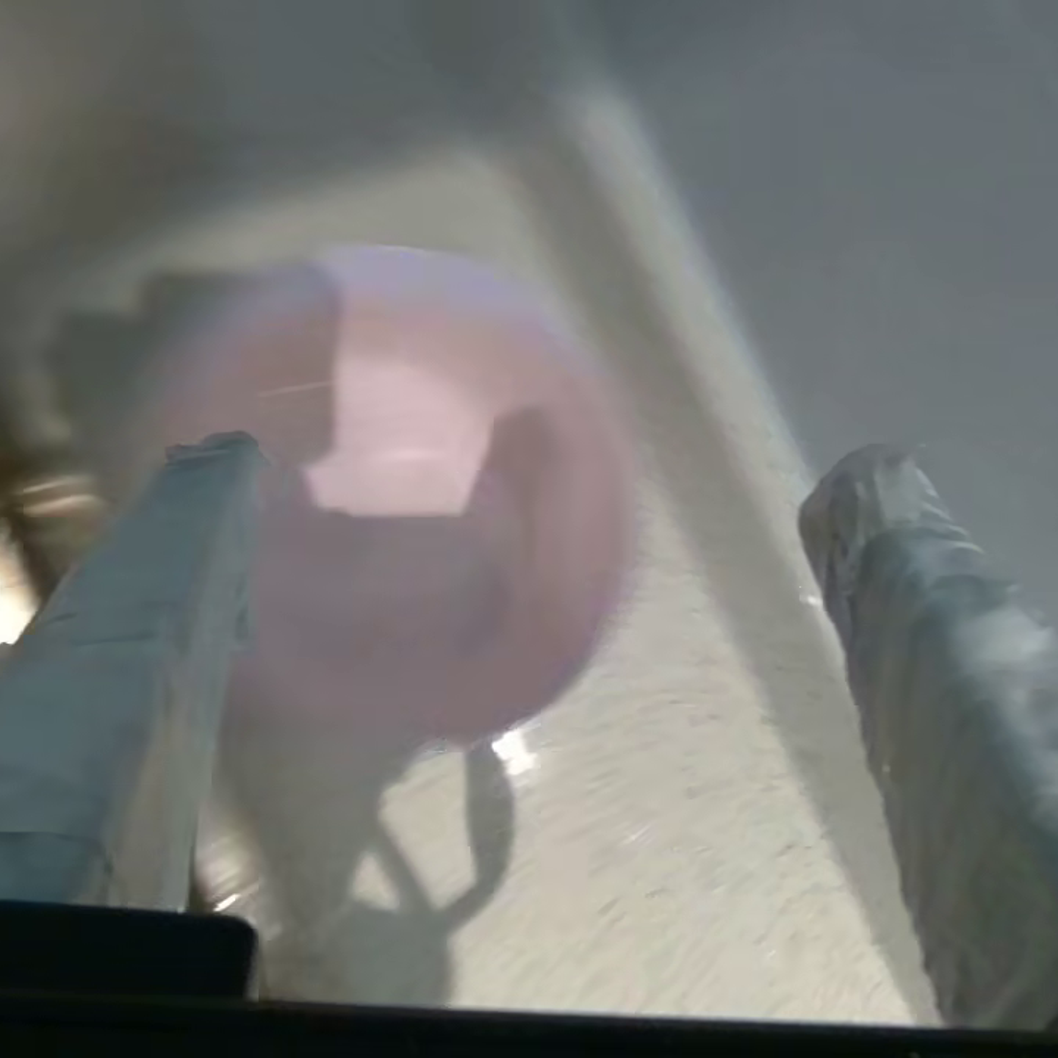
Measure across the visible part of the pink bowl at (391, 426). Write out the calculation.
Actual size ≈ 14.5 cm
Edges: (347, 248), (469, 737)
Size in pixels = √((469 − 347)² + (737 − 248)²) = 504 px
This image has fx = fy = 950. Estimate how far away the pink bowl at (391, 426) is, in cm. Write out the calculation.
Depth = focal length × actual size ÷ size in pixels = 950 × 14.5 ÷ 504 = 27.3 cm
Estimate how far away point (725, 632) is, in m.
0.29
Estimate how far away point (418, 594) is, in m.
0.27
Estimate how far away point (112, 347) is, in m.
0.27
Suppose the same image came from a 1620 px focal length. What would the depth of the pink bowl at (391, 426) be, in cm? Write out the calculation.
Depth = focal length × actual size ÷ size in pixels = 1620 × 14.5 ÷ 504 = 46.6 cm
